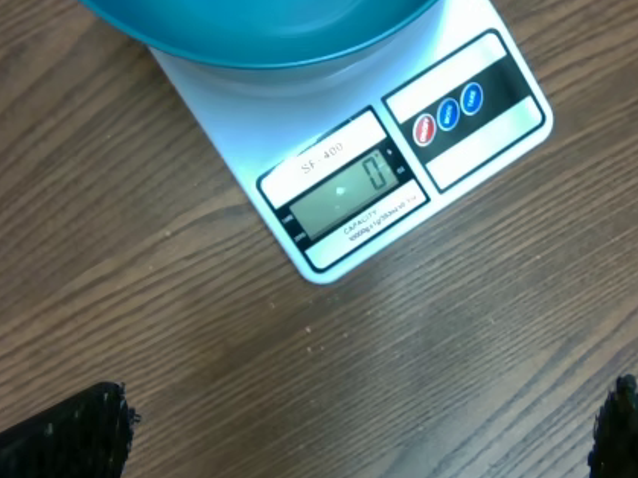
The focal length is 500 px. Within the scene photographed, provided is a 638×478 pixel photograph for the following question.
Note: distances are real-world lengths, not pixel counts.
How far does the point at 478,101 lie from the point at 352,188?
0.077 meters

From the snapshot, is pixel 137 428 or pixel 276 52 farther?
pixel 137 428

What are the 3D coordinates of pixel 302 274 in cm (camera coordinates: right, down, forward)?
(-0.8, 1.9, 26.3)

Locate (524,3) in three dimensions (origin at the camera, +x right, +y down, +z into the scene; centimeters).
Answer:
(11.2, -12.9, 25.8)

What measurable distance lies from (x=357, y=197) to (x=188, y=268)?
0.316ft

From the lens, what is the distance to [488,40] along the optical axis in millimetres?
237

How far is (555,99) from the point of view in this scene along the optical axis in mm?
257

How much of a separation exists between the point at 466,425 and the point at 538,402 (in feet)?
0.135

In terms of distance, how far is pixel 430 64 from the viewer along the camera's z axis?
0.780 ft

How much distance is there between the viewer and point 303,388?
263 mm

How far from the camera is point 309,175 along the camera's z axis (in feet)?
0.796

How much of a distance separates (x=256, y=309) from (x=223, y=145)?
86mm

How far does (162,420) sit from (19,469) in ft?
0.686

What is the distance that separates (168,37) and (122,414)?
159 millimetres

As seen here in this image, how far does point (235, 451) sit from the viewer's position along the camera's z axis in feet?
0.870

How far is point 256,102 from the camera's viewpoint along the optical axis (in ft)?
0.786

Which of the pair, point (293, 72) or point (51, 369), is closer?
point (293, 72)

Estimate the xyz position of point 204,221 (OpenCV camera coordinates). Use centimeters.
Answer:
(-5.9, -0.9, 26.6)

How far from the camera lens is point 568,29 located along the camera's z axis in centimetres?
25.7

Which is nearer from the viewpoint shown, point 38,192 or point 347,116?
point 347,116

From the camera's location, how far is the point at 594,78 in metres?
0.256
